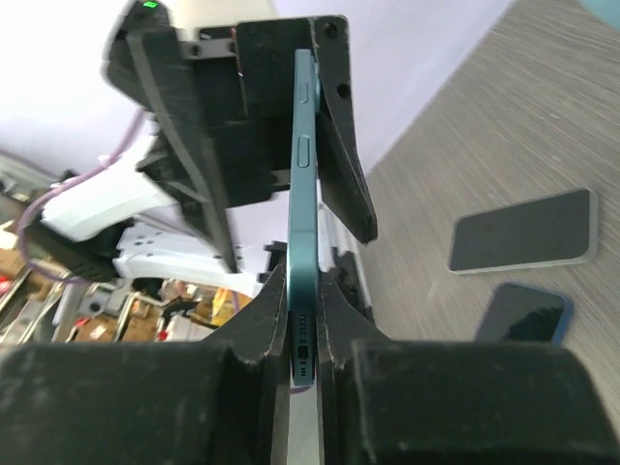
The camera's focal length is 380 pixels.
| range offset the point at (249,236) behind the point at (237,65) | 673 mm |
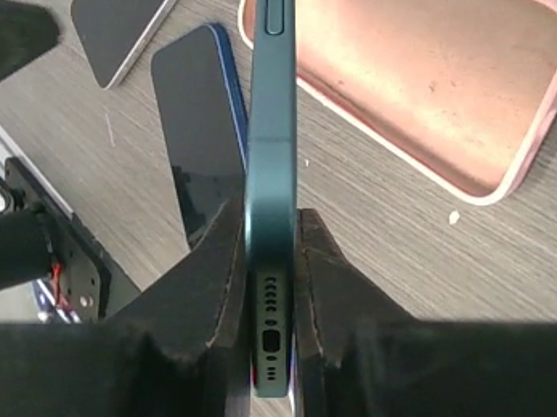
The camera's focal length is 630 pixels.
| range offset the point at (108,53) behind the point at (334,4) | 140 mm |
